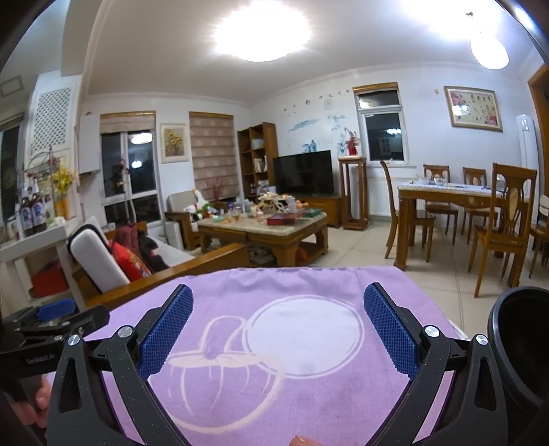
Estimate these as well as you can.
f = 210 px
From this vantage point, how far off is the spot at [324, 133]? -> About 354 cm.
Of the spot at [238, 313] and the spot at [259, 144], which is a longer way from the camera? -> The spot at [259, 144] lies farther out.
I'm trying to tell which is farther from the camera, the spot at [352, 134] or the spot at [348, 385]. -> The spot at [352, 134] is deeper.
